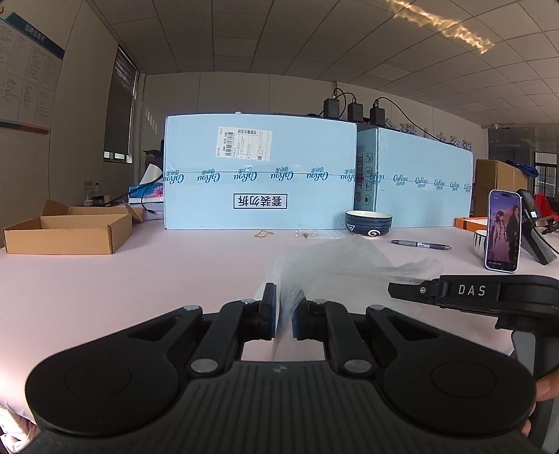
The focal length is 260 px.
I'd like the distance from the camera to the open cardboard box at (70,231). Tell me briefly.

About 35.0 cm.

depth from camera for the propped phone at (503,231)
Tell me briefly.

About 34.6 cm from the camera.

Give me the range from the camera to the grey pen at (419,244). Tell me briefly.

About 50.5 cm.

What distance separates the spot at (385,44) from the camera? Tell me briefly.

That's 255.4 cm.

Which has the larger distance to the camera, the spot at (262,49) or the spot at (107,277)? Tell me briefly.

The more distant is the spot at (262,49).

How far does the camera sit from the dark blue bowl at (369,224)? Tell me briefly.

I'd say 55.2 cm.

